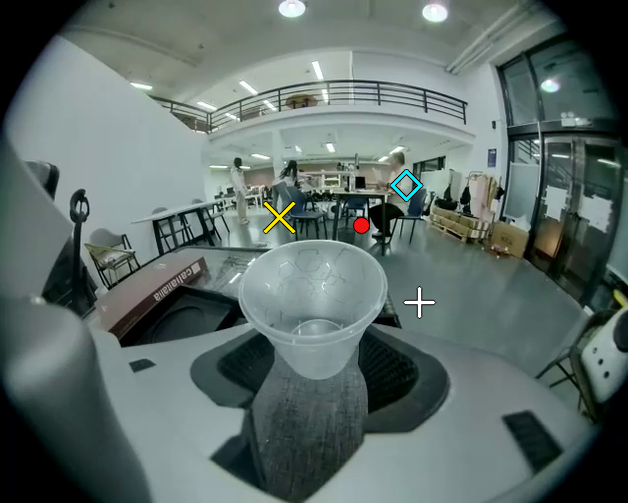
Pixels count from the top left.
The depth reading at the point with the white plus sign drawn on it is 1.02 m.
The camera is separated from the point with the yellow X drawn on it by 3.79 m.
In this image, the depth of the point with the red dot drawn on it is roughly 2.73 m.
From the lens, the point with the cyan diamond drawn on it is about 1.61 m away.
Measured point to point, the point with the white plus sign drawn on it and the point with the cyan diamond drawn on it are 1.41 m apart.
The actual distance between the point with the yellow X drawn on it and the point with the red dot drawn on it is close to 2.15 m.
